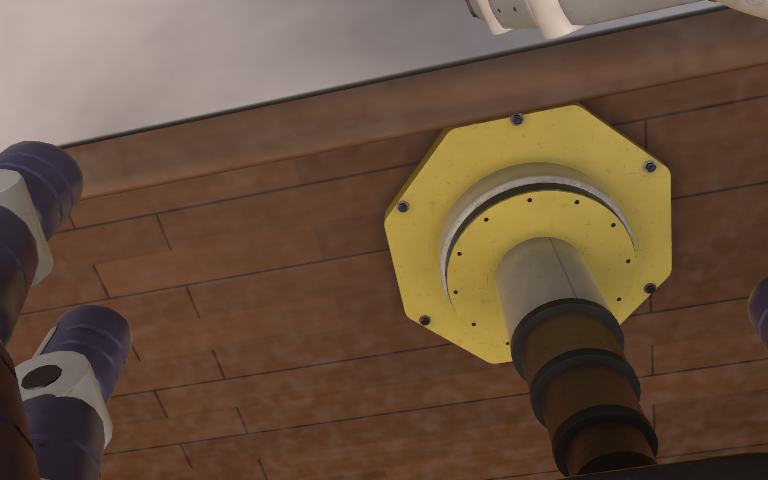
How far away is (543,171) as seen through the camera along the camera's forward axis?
3.797 ft

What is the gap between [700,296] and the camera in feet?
4.527

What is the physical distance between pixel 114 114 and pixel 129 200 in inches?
36.78

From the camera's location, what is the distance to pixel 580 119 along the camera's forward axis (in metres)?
1.161

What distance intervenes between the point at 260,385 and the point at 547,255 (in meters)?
0.802

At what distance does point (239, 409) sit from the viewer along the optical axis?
1.568 m

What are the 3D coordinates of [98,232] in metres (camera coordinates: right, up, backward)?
(-0.611, 0.016, -1.350)

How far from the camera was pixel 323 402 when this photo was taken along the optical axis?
1549mm

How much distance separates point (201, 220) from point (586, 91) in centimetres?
100.5

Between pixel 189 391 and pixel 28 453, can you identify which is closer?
pixel 28 453

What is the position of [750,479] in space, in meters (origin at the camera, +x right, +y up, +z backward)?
(0.325, -0.212, -0.559)

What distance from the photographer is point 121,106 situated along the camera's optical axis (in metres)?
0.441

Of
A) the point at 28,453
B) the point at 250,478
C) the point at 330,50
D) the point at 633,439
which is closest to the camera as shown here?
the point at 28,453

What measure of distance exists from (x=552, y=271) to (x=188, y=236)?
2.506 feet

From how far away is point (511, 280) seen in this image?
108.6 cm

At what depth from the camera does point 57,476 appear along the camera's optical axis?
15.0 centimetres

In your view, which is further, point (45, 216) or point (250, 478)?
point (250, 478)

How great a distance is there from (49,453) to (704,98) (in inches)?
50.15

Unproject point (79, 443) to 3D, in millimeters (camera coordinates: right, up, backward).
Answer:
(-79, -53, -164)

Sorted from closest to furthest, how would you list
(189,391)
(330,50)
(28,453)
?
(28,453) < (330,50) < (189,391)

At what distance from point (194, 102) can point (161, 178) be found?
0.380ft

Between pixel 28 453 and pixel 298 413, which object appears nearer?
pixel 28 453

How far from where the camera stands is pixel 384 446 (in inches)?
63.41
